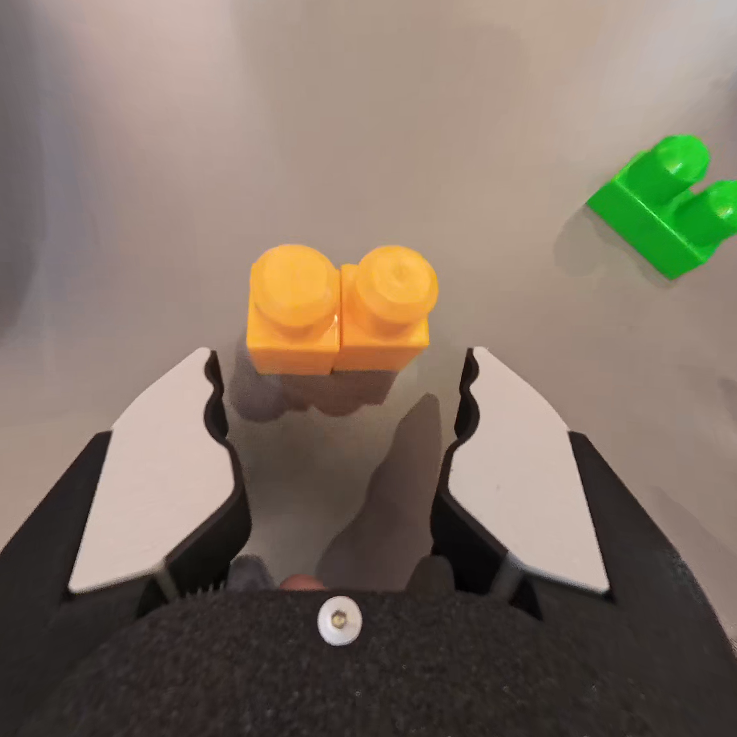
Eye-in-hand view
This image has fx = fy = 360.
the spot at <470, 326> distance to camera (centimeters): 17.9
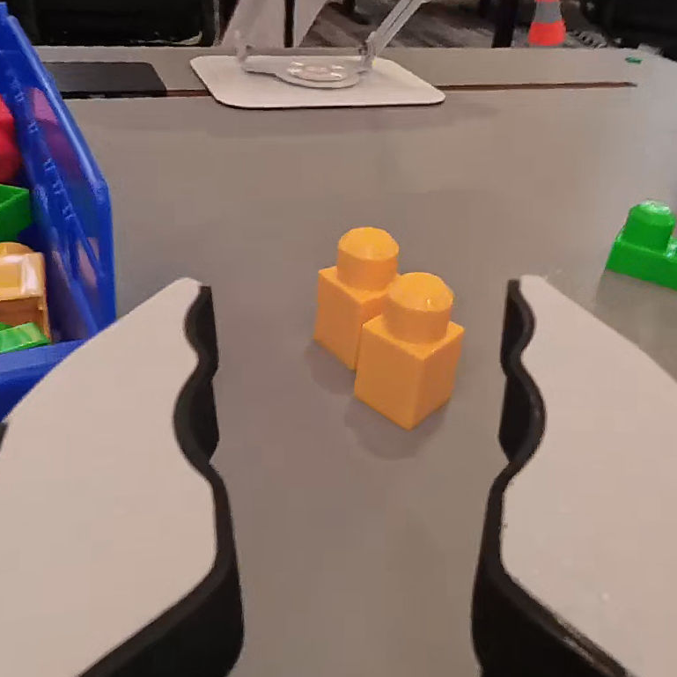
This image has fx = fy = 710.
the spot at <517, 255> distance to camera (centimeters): 43.4
